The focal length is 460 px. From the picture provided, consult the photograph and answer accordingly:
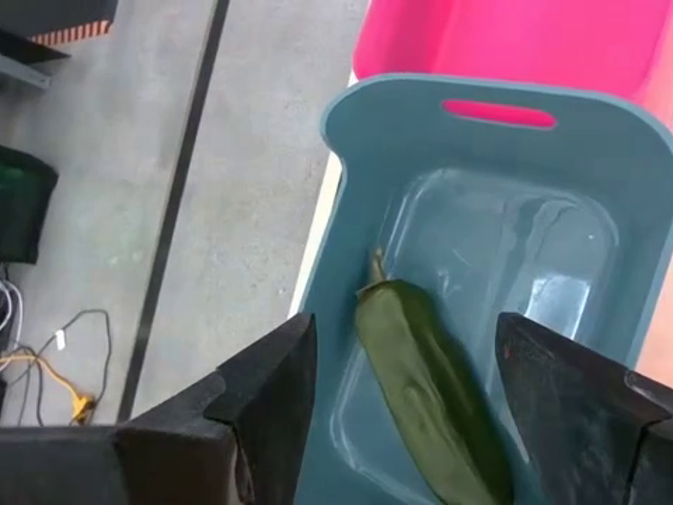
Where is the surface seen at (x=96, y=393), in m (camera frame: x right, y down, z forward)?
(-0.901, 0.531, 1.750)

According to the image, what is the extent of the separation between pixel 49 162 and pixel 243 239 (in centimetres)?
132.2

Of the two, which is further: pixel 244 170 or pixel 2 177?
pixel 2 177

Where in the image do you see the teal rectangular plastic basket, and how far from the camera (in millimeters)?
(641, 211), 170 millimeters

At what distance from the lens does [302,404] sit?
0.298 feet

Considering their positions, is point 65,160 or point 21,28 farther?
point 21,28

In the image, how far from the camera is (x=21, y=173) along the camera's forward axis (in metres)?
2.02

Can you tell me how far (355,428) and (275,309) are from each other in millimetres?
1113

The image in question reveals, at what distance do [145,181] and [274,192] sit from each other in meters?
0.65

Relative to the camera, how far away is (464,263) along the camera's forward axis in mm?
236

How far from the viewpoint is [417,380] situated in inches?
8.19

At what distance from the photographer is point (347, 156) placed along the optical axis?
8.63 inches

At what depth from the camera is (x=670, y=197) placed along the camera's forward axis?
0.13m

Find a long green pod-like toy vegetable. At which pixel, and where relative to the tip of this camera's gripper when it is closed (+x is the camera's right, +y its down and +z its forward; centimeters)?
(424,379), offset (2.4, 3.8, 9.9)

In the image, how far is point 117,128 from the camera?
75.88 inches

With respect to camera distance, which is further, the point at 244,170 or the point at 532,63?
the point at 244,170

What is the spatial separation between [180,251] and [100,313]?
0.49m

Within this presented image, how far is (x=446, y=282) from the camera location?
9.45 inches

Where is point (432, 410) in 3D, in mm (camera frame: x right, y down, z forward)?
(44, 72, 203)
